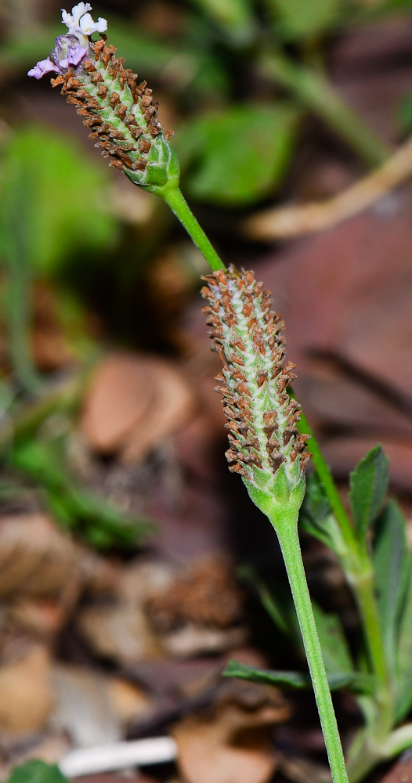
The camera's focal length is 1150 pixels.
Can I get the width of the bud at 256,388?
5 mm
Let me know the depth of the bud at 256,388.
76 mm
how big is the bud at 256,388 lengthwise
16 mm
